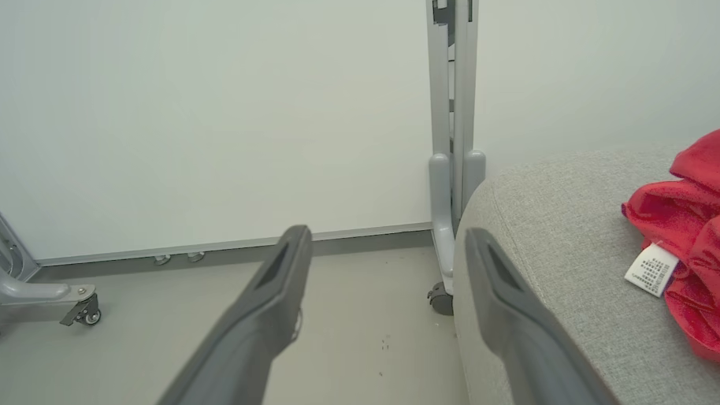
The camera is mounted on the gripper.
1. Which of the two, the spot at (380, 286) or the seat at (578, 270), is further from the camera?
the spot at (380, 286)
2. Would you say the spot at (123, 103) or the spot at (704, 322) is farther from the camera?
the spot at (123, 103)
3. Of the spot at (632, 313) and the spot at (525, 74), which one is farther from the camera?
the spot at (525, 74)
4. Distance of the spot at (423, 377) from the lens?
about 0.628 metres
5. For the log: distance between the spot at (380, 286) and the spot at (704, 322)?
about 0.645 metres
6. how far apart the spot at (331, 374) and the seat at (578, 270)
about 0.494 metres
